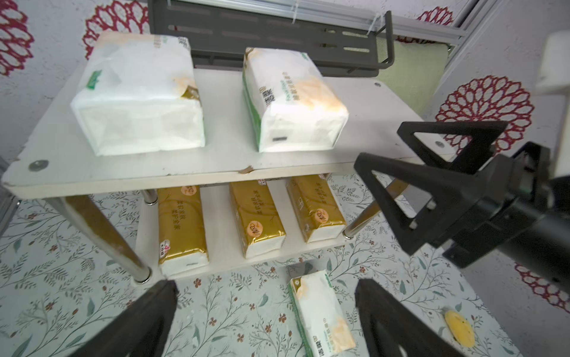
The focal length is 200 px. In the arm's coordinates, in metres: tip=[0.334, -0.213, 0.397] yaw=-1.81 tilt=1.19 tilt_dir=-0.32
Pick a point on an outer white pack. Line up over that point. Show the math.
Outer white pack: pixel (135, 103)
Spot straight below the gripper: (231, 344)
Offset right in the picture ≈ -0.108 m
Offset up in the picture ≈ 0.118 m
Picture right, in the arm's axes = (cos(yaw), sin(yaw)) = (cos(-1.81), sin(-1.81)) = (-0.237, -0.972)
Picture up, in the arm's axes = (-sin(yaw), cos(yaw)) = (0.972, -0.237)
Move = offset right × picture right + offset up × picture up = -0.108 × (-0.237, -0.972) + 0.118 × (0.972, -0.237) = (0.140, 0.077) m
Goal = tip + move = (0.334, -0.213) + (0.140, 0.077) = (0.474, -0.136) m
Distance to move = √(0.140² + 0.077²) = 0.160 m
Lined up before the move (within 0.02 m)? 0.160 ≥ 0.02, so no
